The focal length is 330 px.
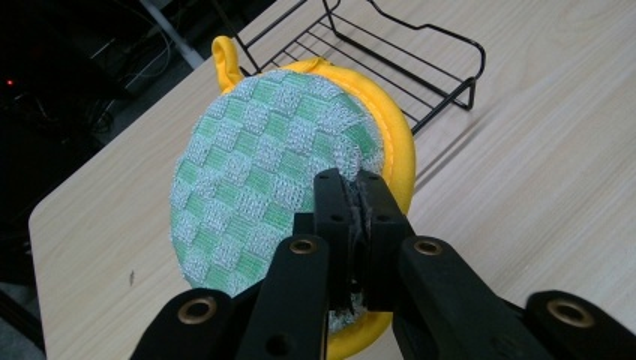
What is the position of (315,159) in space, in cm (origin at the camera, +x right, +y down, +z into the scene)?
(-0.1, -0.7, 11.8)

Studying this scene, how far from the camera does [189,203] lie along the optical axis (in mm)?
145

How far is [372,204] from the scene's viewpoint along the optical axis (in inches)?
3.38

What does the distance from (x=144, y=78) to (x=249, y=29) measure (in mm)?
1571

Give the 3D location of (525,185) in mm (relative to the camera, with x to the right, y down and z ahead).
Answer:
(159, 4, 248)

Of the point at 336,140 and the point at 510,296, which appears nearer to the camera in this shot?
the point at 336,140

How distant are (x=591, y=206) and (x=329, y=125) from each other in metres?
0.22

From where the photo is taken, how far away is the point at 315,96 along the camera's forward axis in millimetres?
125

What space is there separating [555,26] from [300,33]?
0.27 metres

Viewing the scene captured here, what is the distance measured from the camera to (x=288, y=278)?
0.06 meters

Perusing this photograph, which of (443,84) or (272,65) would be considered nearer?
(443,84)

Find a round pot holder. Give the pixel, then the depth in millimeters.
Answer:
(278, 173), 125 millimeters

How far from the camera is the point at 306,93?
5.00 inches

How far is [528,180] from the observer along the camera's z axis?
24.9 cm

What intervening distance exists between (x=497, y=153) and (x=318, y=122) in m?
0.21

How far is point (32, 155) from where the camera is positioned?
1245mm

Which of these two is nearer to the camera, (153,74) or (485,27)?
(485,27)

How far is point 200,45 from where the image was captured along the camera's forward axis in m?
1.72
